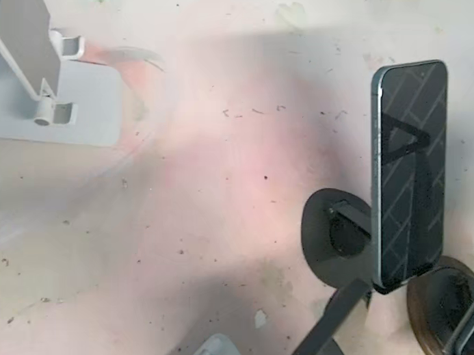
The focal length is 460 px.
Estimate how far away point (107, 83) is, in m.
0.371
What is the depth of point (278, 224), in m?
0.380
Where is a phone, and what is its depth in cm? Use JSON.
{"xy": [407, 210], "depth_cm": 32.6}
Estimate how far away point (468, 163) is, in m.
0.498
